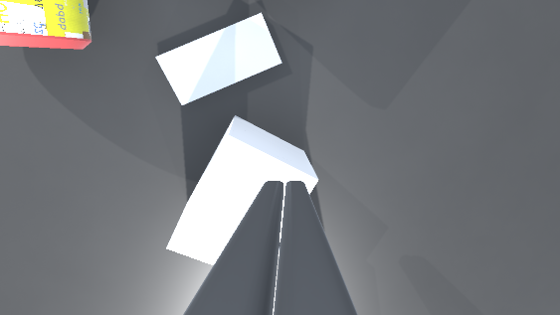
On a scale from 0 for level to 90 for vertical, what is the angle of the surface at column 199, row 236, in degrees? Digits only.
0
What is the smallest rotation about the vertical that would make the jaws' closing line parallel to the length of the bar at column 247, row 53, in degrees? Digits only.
22
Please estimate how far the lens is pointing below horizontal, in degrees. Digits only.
69
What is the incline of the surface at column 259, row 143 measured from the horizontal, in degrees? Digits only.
90
